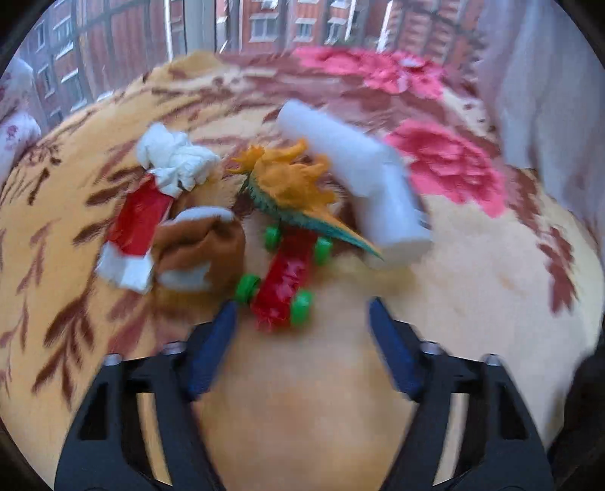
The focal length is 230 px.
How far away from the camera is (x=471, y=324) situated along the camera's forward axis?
0.408 ft

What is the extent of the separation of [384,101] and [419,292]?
29.7 centimetres

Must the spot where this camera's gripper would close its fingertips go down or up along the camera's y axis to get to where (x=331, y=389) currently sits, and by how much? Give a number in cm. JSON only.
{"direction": "down", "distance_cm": 3.8}

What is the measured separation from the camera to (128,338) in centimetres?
10.1

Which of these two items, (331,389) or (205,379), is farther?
(331,389)

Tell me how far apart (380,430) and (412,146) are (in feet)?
0.876

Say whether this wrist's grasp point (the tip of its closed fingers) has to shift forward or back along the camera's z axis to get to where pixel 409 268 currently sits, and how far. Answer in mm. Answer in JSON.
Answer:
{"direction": "forward", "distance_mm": 23}

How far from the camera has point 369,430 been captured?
0.085 meters

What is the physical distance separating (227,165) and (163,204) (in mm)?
65

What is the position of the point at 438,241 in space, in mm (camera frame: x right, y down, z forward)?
(112, -3, 171)

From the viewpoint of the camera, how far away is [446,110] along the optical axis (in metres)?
0.324

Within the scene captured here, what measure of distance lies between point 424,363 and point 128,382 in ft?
0.339

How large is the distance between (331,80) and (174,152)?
294mm

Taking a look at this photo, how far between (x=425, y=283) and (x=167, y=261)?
161 millimetres

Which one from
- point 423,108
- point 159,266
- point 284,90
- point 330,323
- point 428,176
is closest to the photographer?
point 159,266

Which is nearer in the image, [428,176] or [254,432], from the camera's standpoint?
[254,432]

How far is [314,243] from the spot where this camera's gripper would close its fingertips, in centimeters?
3.7

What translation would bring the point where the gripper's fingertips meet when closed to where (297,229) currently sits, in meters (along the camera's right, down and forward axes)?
(-0.004, -0.044, 0.008)

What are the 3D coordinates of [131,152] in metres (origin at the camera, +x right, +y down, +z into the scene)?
(-0.176, -0.095, 0.175)

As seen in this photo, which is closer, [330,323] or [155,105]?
[330,323]

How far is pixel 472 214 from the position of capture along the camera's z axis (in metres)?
0.191

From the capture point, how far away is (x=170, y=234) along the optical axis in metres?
0.099

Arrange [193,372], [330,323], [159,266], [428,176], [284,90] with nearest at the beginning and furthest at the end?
[193,372]
[159,266]
[330,323]
[428,176]
[284,90]

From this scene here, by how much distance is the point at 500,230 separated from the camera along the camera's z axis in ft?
0.619

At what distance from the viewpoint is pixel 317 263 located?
0.144m

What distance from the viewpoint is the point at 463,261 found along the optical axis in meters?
0.160

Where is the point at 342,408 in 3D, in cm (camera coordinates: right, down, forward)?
(1.9, 8.1, 9.3)
